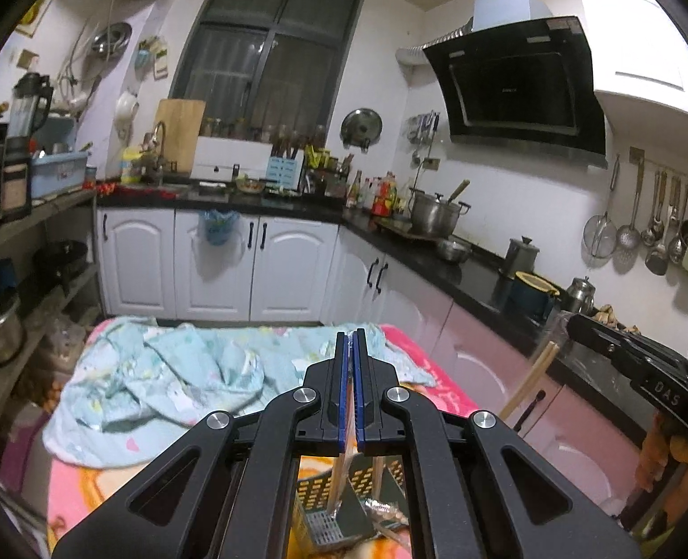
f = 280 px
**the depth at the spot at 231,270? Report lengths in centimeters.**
about 127.6 cm

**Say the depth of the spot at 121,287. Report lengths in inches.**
about 41.1 in

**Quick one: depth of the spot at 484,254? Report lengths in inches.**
about 47.7 in

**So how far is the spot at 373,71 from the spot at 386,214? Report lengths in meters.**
about 1.128 m

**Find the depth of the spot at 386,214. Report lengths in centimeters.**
about 159.1 cm

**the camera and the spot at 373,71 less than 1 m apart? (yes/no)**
no

